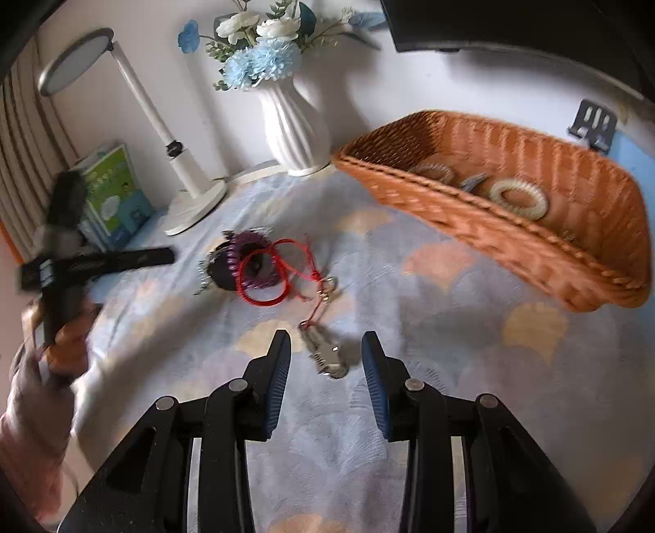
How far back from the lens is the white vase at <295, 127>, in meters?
Around 0.309 m
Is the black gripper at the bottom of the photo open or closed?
The gripper is open, with a gap between its two fingers.
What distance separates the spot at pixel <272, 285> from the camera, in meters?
Around 0.226 m
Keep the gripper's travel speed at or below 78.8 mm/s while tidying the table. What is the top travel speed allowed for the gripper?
78.8 mm/s
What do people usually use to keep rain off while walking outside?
An umbrella
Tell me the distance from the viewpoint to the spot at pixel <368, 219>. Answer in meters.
Around 0.246 m
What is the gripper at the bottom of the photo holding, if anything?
It is not holding anything.
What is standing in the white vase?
Blue and white flowers
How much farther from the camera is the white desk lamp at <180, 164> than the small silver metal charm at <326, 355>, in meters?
Around 0.249 m
